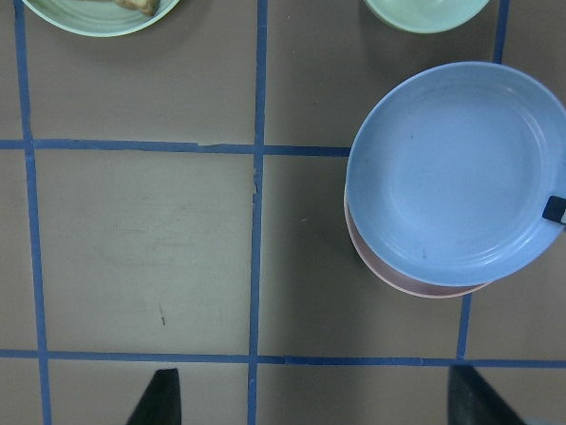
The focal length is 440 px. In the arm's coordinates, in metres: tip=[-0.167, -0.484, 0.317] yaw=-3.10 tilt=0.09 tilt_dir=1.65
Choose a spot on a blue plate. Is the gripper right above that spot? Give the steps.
Blue plate: pixel (461, 155)
Going straight down, the gripper lands at: (287, 212)
Error right in the picture ≈ 0.164 m
Error up in the picture ≈ 0.064 m
Picture right, in the arm's axes = (cos(yaw), sin(yaw)) = (cos(-3.10), sin(-3.10)) = (-0.999, -0.042)
Picture up, in the arm's axes = (-sin(yaw), cos(yaw)) = (0.042, -0.999)
Move = error right * picture right + error up * picture up = 0.164 * (-0.999, -0.042) + 0.064 * (0.042, -0.999) = (-0.161, -0.071) m
Goal = tip + move = (-0.167, -0.484) + (-0.161, -0.071) = (-0.328, -0.555) m
Length of the move = sqrt((-0.161)^2 + (-0.071)^2) = 0.176 m
Lined up (within 0.02 m)? 0.176 >= 0.02, so no
